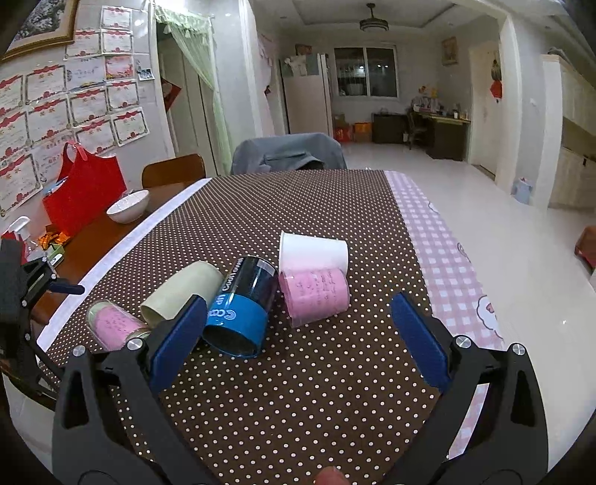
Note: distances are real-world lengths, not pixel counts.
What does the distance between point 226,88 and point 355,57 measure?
324.4 centimetres

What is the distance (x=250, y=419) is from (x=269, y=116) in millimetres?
2759

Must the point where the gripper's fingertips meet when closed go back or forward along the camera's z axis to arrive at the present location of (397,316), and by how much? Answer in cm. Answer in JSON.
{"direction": "back", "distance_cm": 2.6}

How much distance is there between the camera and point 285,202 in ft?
1.766

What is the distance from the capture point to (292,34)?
131.33 inches

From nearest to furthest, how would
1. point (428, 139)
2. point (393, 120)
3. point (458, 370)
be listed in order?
point (458, 370) < point (428, 139) < point (393, 120)

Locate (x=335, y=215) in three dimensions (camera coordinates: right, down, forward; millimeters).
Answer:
(73, -31, 461)

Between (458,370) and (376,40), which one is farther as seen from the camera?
(376,40)

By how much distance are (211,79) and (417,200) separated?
2243 mm

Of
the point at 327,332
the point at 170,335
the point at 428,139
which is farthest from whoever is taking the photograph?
the point at 428,139

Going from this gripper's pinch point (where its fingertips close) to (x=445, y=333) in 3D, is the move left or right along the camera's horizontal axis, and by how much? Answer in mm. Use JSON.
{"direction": "right", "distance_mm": 57}

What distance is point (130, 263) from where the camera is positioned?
391mm

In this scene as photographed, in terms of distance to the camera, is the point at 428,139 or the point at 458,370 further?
the point at 428,139

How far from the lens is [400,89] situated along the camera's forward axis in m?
3.741

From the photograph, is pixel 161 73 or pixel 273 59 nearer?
pixel 161 73

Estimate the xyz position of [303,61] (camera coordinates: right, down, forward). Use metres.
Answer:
(0.078, -2.656, 2.906)

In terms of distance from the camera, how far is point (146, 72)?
1012mm

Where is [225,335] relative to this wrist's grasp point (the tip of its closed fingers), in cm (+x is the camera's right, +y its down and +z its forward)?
(-7.9, 7.6, 9.0)

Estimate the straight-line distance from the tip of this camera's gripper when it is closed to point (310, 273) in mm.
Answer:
116

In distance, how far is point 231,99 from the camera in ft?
6.633

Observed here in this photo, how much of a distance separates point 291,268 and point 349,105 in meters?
4.816

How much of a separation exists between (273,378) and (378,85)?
507.2cm

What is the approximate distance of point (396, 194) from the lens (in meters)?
0.520

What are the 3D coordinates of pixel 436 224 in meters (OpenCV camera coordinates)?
(0.268, -0.013, 0.393)

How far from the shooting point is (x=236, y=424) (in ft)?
0.502

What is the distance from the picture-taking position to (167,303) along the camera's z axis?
20.4cm

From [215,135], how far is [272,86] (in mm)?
1213
